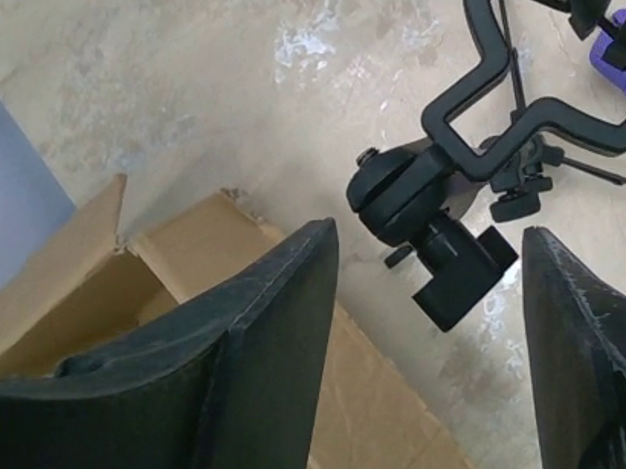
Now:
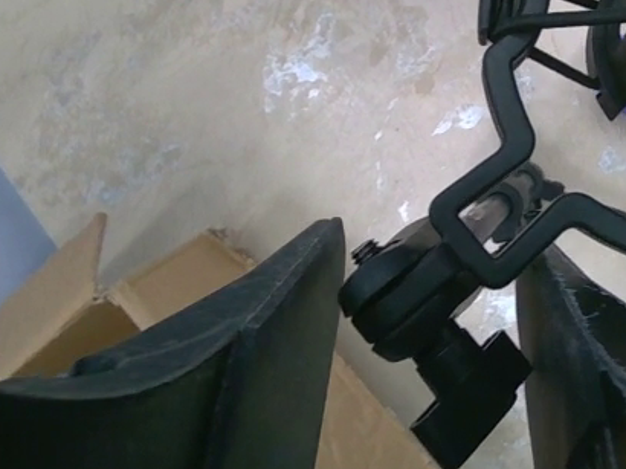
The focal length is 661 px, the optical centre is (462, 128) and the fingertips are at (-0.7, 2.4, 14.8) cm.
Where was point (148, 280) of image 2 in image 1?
[165, 233]
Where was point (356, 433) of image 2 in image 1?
[358, 379]
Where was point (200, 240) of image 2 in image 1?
[214, 198]
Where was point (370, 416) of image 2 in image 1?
[371, 365]
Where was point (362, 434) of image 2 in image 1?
[364, 381]
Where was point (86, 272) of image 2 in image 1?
[107, 228]
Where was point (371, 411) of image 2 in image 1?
[373, 361]
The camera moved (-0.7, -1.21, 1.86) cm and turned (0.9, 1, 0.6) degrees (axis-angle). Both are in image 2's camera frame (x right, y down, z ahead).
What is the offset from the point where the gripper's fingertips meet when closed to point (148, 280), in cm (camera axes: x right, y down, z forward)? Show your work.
Match in image 1: (165, 233)
Lens distortion: small
Without the rotation = (165, 233) rotated by (-0.9, -1, -0.6) degrees = (151, 248)
Shift in y = 248 - 280 = -32 px
Pixels from centre = 248 - 128 = 120 px
Depth = (focal length · move down - pixels from centre · move ahead) / shift = (661 · (-1.21) - 120 · 1.86) / (-32) = (-799.81 - 223.2) / (-32) = -1023.01 / (-32) = 32.0 cm
Right of the camera ≈ -15.3 cm
Down from the camera ≈ 7.4 cm
From the fingertips = (right, down, depth) - fingertips = (-15.3, 7.4, 32.0) - (-0.7, 2.4, 14.8) = (-14.6, 5.0, 17.2) cm
Is that point where the fingertips would close? no
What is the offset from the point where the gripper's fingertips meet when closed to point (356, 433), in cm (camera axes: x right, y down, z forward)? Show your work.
Match in image 1: (358, 379)
Lens distortion: small
Without the rotation = (358, 379) rotated by (-0.9, -1, -0.6) degrees = (348, 393)
Shift in y = 393 - 433 = -40 px
Pixels from centre = 393 - 128 = 265 px
Depth = (focal length · move down - pixels from centre · move ahead) / shift = (661 · (-1.21) - 265 · 1.86) / (-40) = (-799.81 - 492.9) / (-40) = -1292.71 / (-40) = 32.3 cm
Right of the camera = (x - centre x) · depth / focal length = (356 - 462) · 32.3 / 661 = -5.2 cm
Down from the camera = (y - centre y) · depth / focal length = (433 - 128) · 32.3 / 661 = 14.9 cm
From the fingertips = (right, down, depth) - fingertips = (-5.2, 14.9, 32.3) - (-0.7, 2.4, 14.8) = (-4.5, 12.5, 17.5) cm
Is that point where the fingertips would close? no
